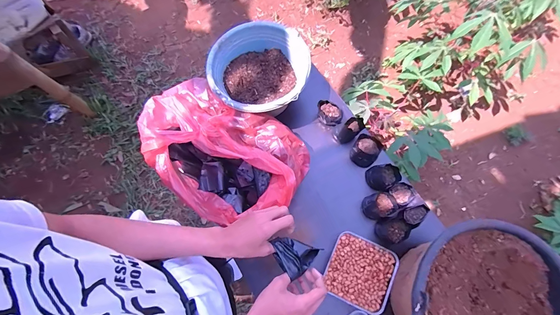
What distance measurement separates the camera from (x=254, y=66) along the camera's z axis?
2.582ft

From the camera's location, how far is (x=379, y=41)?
1.841m

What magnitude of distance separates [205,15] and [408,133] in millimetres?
1571

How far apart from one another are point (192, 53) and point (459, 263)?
5.864ft

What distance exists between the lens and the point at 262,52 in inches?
31.16

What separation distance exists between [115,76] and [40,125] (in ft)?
1.526

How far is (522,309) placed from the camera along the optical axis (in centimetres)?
52.3

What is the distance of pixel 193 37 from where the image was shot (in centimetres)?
189.3

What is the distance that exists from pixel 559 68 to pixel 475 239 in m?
2.170

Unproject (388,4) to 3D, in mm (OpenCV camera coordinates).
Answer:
(773, -1091, 2000)

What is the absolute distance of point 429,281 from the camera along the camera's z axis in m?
0.498

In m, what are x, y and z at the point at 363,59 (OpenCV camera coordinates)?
(0.538, -0.632, 1.800)

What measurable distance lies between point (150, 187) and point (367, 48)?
1.595 metres

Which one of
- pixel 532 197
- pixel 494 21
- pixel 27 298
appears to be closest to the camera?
pixel 27 298

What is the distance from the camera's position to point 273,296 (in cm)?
46.4

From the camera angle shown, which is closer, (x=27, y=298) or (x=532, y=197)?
(x=27, y=298)

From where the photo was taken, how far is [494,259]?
20.85 inches

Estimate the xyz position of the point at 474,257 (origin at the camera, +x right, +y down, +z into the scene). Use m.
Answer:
(0.367, 0.188, 0.528)

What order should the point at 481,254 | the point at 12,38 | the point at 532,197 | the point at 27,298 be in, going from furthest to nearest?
the point at 532,197 → the point at 12,38 → the point at 481,254 → the point at 27,298

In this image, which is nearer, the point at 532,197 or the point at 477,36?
the point at 477,36

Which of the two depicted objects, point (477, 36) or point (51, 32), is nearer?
point (477, 36)

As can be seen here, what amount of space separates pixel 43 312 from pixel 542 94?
2508 millimetres

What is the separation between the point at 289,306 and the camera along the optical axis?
45.2cm
